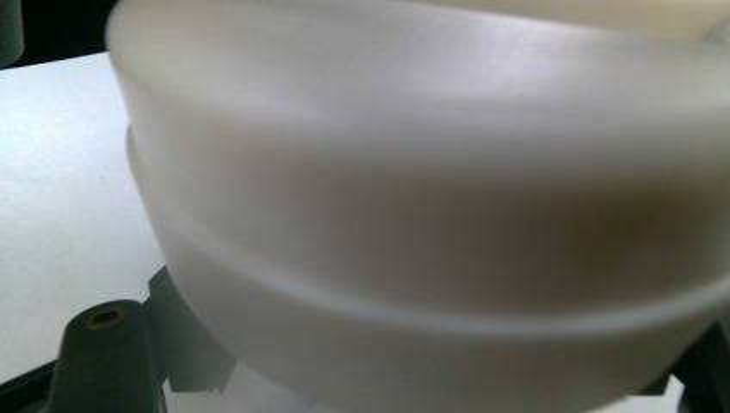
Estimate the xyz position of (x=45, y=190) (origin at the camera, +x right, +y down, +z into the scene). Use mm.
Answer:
(-171, -9, 199)

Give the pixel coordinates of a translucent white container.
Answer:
(431, 198)

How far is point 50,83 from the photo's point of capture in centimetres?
30.3

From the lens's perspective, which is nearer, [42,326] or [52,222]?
[42,326]

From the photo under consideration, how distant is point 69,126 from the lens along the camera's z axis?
0.251 m

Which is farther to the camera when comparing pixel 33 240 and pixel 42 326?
pixel 33 240

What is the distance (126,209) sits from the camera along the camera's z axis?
18.9cm

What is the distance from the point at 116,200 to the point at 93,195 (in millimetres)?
14

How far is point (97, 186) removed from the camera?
0.202 meters

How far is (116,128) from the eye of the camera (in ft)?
0.820

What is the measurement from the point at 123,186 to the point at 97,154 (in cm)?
4.5

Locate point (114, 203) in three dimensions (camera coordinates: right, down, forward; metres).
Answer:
(-0.129, -0.001, 0.192)

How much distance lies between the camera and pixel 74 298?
0.148 metres

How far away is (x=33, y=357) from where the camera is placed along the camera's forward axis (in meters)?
0.129

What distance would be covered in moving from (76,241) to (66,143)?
4.00 inches

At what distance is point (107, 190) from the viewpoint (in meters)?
0.201

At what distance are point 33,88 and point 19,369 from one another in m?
0.268
